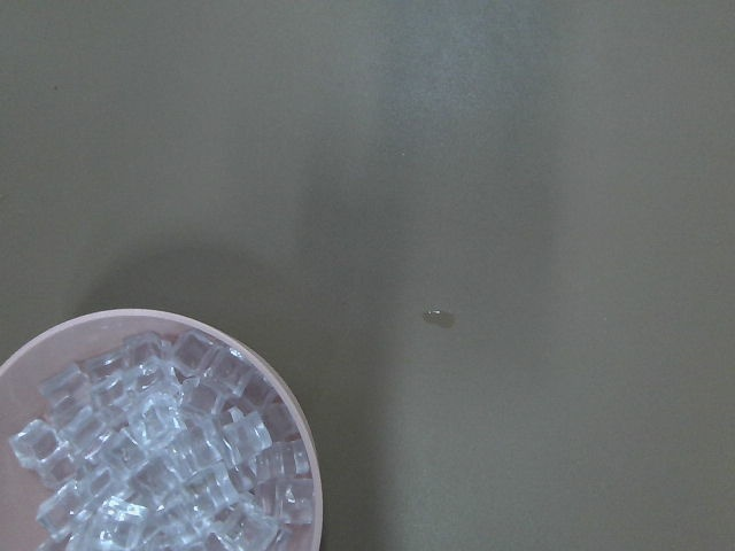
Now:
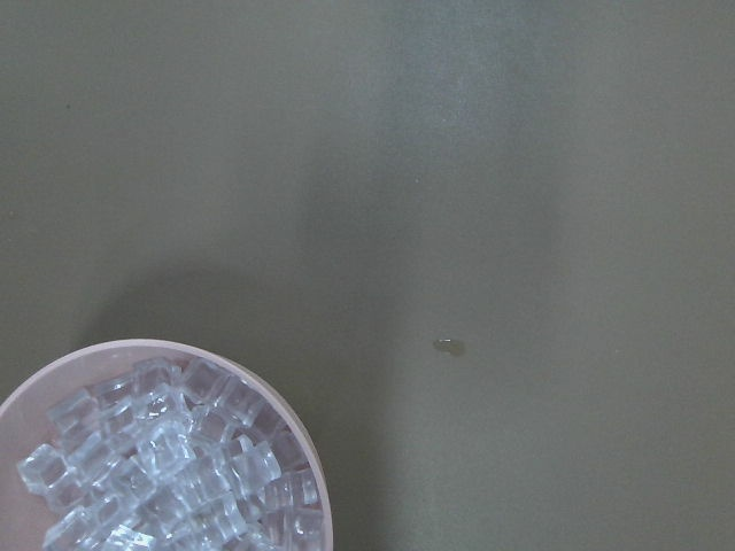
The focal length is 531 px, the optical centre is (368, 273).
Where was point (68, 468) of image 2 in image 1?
[60, 443]
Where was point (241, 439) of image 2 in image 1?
[232, 410]
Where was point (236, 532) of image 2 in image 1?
[227, 501]
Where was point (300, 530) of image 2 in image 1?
[291, 499]
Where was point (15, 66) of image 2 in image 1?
[2, 47]
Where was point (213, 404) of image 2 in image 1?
[203, 375]
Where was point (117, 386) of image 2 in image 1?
[108, 361]
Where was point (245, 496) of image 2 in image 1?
[236, 466]
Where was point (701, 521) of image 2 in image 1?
[690, 487]
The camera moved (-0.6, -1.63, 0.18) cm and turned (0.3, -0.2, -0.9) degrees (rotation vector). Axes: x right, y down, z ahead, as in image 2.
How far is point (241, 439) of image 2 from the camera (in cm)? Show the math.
In image 1: (232, 410)
Lens distortion: small
Without the rotation = (232, 410) rotated by (-0.3, 0.2, 0.9) degrees = (232, 411)
Parallax in y = 411 − 439 = -28 px
Pixels from centre = 411 − 273 = 138 px
Depth = (focal length × move down − pixels from centre × move ahead) ÷ parallax = (531 × (-1.63) − 138 × 0.18) ÷ (-28) = (-865.53 − 24.84) ÷ (-28) = -890.37 ÷ (-28) = 31.8 cm
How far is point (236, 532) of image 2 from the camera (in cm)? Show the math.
In image 1: (227, 501)
Lens distortion: small
Without the rotation = (227, 501) rotated by (-0.3, 0.2, 0.9) degrees = (225, 502)
Parallax in y = 502 − 532 = -30 px
Pixels from centre = 502 − 273 = 229 px
Depth = (focal length × move down − pixels from centre × move ahead) ÷ parallax = (531 × (-1.63) − 229 × 0.18) ÷ (-30) = (-865.53 − 41.22) ÷ (-30) = -906.75 ÷ (-30) = 30.2 cm
